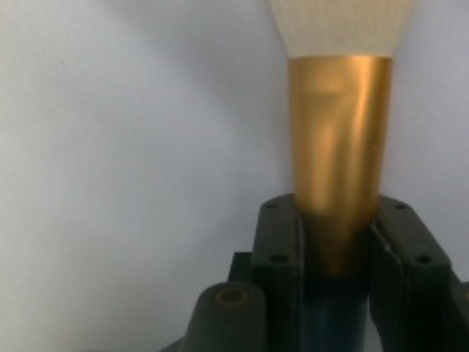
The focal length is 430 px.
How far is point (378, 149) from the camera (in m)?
0.074
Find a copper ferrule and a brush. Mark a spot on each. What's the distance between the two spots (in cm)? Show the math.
Copper ferrule: at (339, 83), depth ≈ 6.9 cm
Brush: at (339, 8), depth ≈ 6.6 cm
Difference in the image plane ≈ 1.1 cm
Depth difference = 6.9 - 6.6 = 0.3 cm
Distance = √(difference in the image plane² + depth difference²) = √(1.1² + 0.3²) = 1.1 cm
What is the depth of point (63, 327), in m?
0.117
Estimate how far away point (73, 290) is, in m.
0.114
